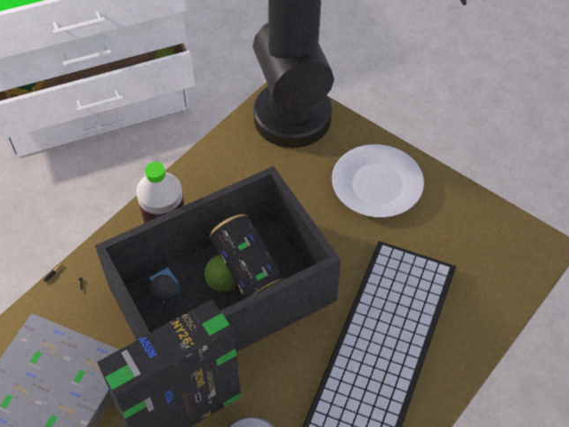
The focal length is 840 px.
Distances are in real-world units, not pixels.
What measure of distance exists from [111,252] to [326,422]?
40.0 centimetres

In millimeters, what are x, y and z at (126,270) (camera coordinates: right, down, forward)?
(-244, 89, 1299)

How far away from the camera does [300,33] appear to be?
130.8 centimetres

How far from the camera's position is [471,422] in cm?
214.5

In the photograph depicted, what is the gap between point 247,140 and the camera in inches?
59.13

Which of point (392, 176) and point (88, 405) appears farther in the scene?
point (392, 176)

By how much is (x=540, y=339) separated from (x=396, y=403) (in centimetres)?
121.4

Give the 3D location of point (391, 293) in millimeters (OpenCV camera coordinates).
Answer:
(166, 123, 1300)

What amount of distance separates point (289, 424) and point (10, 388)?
1.314ft

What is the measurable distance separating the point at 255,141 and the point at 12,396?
23.51 inches

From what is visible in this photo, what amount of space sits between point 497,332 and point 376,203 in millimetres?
295

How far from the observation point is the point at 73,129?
2638 mm

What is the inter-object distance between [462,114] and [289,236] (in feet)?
5.108

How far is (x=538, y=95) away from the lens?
110.34 inches

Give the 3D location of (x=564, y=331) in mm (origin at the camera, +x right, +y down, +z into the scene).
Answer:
(768, 322, 2294)

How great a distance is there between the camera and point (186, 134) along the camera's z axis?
271.1cm

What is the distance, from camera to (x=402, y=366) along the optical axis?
1232 mm

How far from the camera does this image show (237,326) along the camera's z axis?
1.203 meters

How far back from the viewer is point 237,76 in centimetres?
286.0
